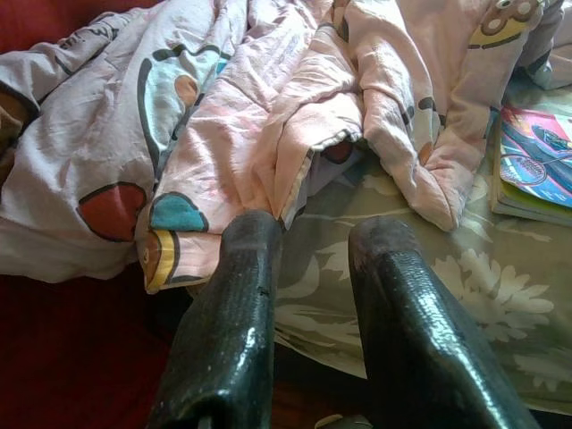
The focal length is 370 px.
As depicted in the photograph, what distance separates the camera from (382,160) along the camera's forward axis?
32.1 centimetres

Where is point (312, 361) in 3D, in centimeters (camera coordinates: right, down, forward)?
(3.3, 18.7, 46.2)

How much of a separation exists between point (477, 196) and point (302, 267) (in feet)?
0.58

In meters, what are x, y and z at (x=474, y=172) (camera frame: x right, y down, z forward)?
(0.177, -0.040, 0.338)

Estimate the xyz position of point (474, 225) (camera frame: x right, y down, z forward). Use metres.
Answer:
(0.167, 0.009, 0.319)

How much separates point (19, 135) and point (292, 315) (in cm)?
31.5

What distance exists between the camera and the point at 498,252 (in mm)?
311

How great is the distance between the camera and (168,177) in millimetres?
320

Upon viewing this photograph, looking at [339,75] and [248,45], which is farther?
[248,45]

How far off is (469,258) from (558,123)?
7.76 inches

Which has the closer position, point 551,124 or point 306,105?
point 306,105

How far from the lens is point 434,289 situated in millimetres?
62

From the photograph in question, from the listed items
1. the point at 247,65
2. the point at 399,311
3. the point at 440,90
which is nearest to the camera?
the point at 399,311

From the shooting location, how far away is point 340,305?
350 millimetres

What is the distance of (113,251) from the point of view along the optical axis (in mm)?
357

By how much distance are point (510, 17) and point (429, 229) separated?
208 mm

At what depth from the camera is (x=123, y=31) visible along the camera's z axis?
1.301ft

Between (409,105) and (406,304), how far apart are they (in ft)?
1.03

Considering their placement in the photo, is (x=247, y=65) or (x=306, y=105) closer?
(x=306, y=105)

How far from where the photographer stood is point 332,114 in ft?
0.99

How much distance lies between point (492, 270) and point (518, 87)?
25.7 centimetres

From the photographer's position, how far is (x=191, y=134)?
13.38 inches

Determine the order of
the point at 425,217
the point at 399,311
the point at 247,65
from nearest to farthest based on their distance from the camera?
the point at 399,311, the point at 425,217, the point at 247,65
